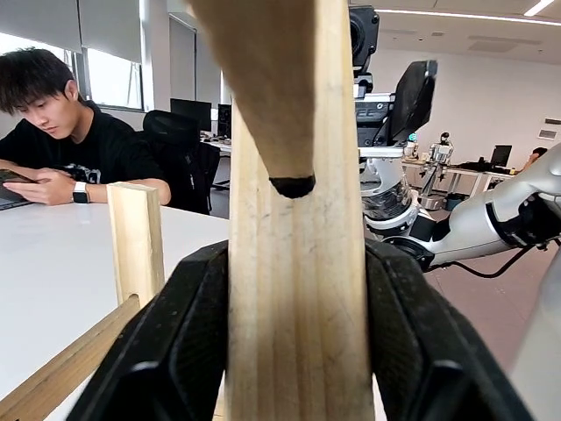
3D distance between the spot at pixel column 60, row 62 and the spot at pixel column 456, row 210 = 106.2 cm
the spot at pixel column 422, row 246-the spot at pixel column 244, row 249 closer to camera = the spot at pixel column 244, row 249
farther from lens, the spot at pixel column 235, row 318 or the spot at pixel column 60, row 62 = the spot at pixel column 60, row 62
